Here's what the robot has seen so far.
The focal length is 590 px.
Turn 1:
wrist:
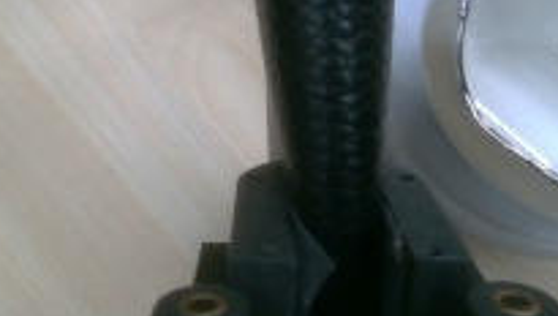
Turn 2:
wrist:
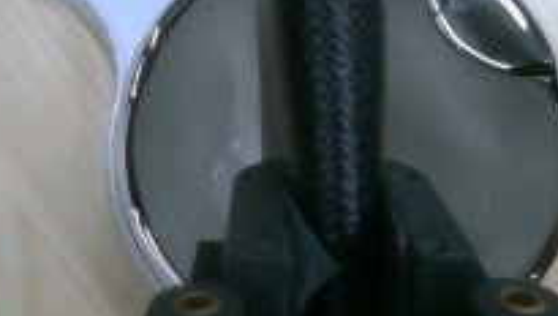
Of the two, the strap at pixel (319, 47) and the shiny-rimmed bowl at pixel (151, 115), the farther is the shiny-rimmed bowl.
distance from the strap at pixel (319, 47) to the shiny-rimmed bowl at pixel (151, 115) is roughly 9 centimetres
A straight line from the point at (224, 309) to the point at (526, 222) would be 13 centimetres long.
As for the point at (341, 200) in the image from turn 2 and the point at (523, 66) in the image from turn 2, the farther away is the point at (523, 66) in the image from turn 2.
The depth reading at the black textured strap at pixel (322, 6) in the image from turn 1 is 8 centimetres.
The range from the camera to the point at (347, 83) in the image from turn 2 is 9 centimetres.
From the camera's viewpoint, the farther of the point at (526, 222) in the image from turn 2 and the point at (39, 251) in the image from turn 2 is the point at (39, 251) in the image from turn 2.
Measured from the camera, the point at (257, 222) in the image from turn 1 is 9 centimetres away.
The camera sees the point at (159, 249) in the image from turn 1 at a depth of 24 centimetres.
